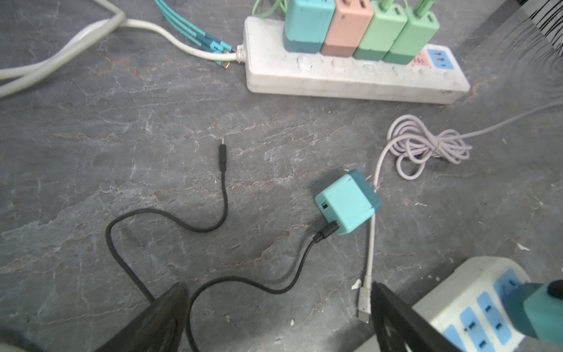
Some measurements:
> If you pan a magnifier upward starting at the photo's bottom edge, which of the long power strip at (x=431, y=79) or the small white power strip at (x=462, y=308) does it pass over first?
the small white power strip
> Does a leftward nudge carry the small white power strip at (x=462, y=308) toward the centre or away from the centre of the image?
toward the centre
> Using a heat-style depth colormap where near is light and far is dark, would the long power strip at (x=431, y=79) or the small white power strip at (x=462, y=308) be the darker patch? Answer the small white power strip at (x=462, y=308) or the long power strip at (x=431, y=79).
the long power strip
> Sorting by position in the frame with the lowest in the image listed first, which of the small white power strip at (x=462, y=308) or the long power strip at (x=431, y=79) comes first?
the small white power strip
